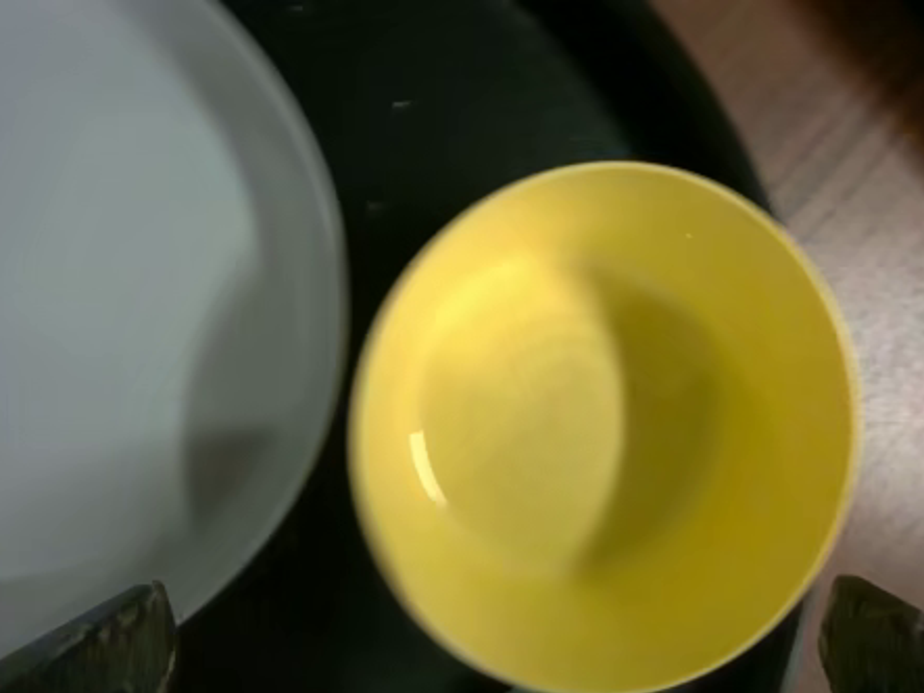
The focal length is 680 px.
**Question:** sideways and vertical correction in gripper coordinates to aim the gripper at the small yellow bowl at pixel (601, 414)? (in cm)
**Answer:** Right 2.9 cm, then down 2.5 cm.

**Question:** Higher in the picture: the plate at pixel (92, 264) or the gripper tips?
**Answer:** The plate at pixel (92, 264).

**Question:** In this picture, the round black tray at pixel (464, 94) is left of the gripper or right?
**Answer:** Left.

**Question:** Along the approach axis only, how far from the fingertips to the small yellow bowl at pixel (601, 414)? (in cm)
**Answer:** About 10.3 cm.

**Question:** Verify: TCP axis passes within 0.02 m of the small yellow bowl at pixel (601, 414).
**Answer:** No.

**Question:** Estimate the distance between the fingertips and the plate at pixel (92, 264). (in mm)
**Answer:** About 142 mm.

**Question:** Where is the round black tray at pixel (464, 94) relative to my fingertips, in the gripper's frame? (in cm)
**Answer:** Left 1.1 cm, then up 6.0 cm, then forward 13.4 cm.

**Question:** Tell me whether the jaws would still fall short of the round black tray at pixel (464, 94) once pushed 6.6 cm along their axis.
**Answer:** Yes.

